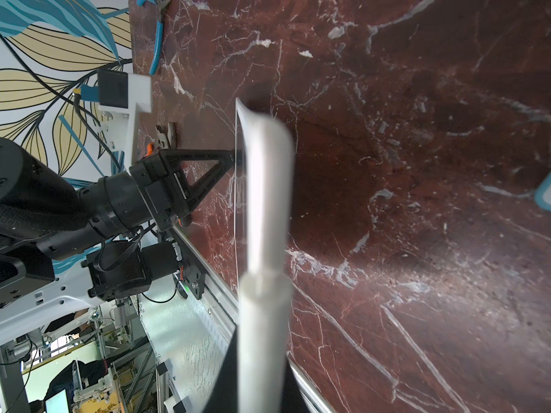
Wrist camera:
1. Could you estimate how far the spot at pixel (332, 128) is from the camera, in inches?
7.5
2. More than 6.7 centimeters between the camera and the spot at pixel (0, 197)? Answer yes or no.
yes
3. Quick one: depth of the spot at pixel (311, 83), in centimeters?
19.5
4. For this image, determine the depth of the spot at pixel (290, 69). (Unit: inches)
8.1
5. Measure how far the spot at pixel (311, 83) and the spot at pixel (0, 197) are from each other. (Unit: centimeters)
23.5
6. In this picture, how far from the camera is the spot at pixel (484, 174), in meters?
0.137
